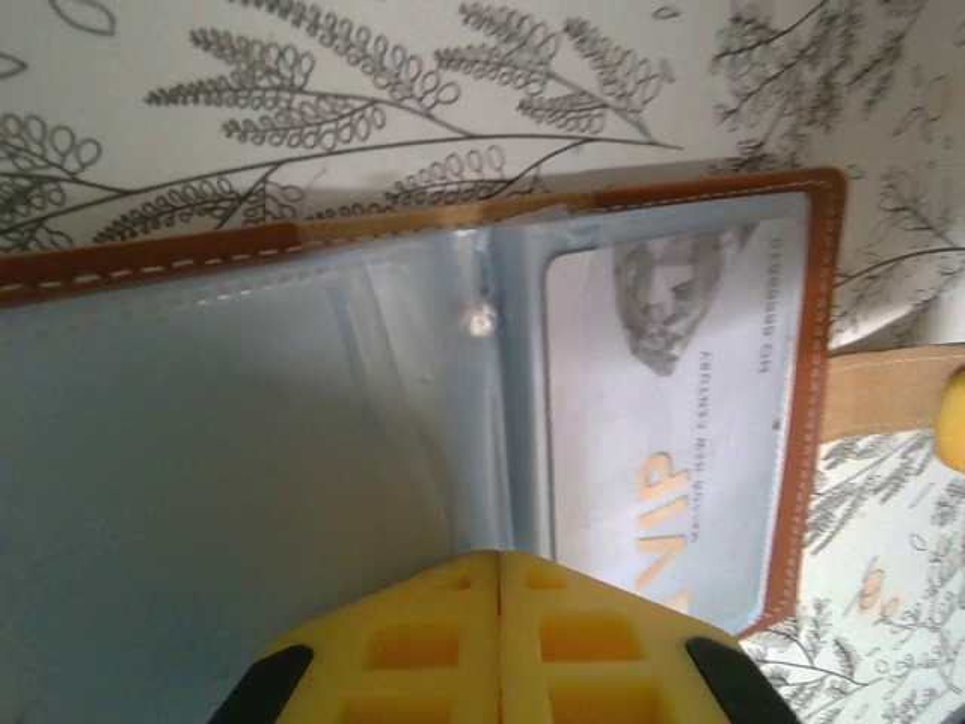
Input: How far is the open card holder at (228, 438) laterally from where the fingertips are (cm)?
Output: Left 3.3 cm.
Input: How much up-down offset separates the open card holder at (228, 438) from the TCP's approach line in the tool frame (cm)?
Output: Up 3.2 cm.
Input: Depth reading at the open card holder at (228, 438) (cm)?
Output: 7.1 cm.
